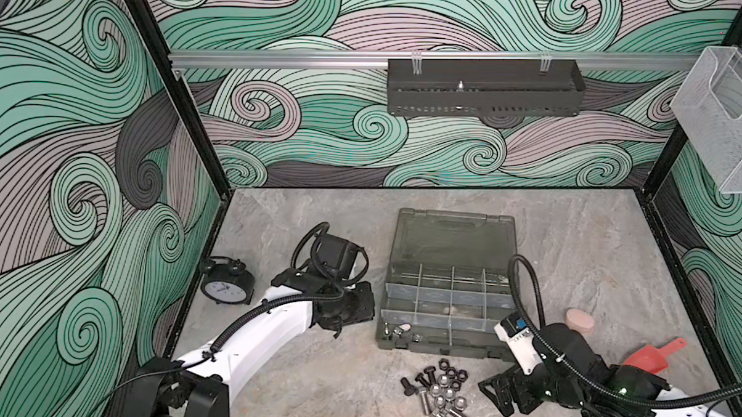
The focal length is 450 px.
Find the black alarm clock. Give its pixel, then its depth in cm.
(227, 281), 93.8 cm
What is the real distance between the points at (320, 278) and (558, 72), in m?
0.687
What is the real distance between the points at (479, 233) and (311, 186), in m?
0.487
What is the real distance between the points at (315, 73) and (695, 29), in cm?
82.1
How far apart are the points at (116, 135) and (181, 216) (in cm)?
27.6
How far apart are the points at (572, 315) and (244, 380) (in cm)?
71.2
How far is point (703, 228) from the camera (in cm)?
105.8
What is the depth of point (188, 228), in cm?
109.8
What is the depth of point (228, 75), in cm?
101.3
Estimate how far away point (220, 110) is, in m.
1.085
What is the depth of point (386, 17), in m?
0.920
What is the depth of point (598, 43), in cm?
96.1
